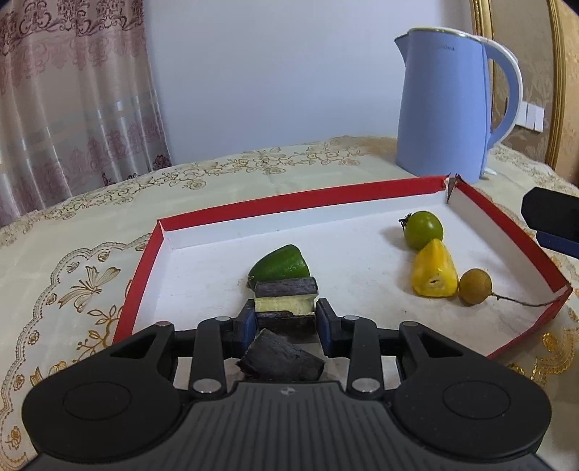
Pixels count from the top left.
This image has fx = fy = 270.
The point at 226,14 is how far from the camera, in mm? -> Approx. 737 mm.
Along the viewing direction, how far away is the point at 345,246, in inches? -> Approx. 9.2 in.
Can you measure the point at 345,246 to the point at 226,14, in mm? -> Approx. 1035 mm.
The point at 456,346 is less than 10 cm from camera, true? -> Yes.
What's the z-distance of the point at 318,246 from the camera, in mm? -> Approx. 238 mm.
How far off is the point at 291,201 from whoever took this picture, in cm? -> Approx. 25.4 cm.
